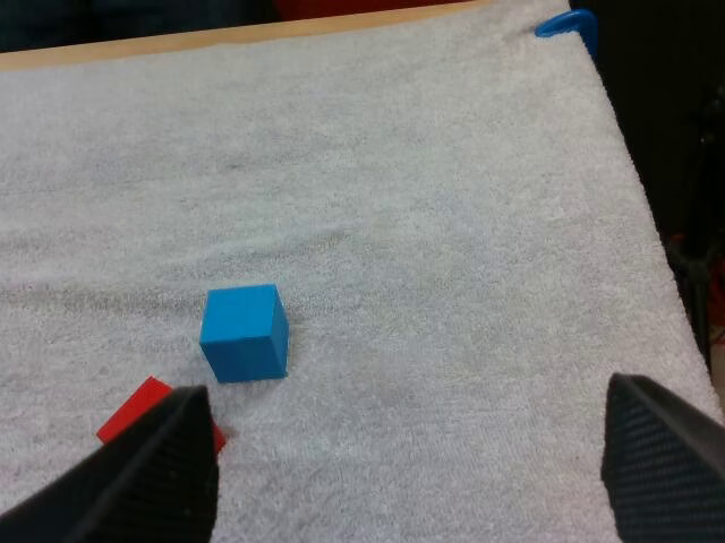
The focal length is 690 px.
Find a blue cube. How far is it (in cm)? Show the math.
Position in the image: (242, 332)
Endpoints: (240, 287), (248, 381)
Apparent size = √((248 - 240)² + (381 - 287)²) = 94 px
Actual size ≈ 5.3 cm
Depth = focal length · actual size / apparent size = 690 · 5.3 / 94 = 38.9 cm
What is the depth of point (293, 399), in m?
0.383
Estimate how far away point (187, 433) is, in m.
0.099
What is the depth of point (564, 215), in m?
0.459
